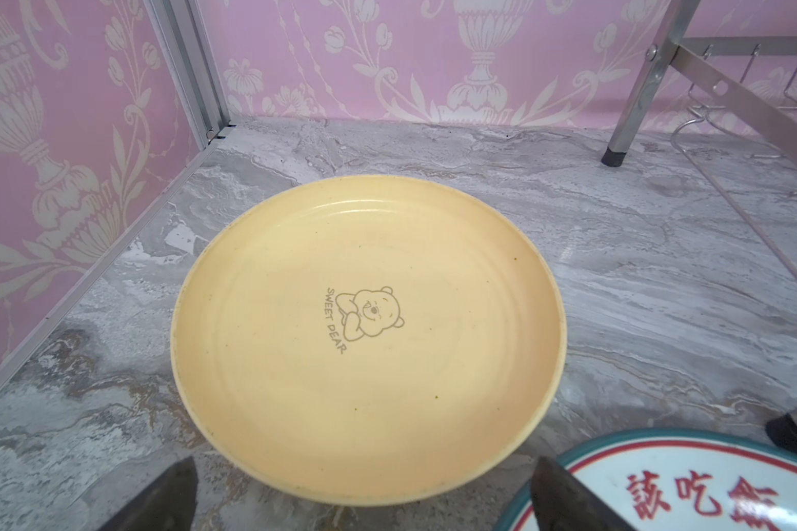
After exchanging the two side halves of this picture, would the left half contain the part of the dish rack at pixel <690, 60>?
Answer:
Yes
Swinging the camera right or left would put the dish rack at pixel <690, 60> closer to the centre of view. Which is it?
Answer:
Right
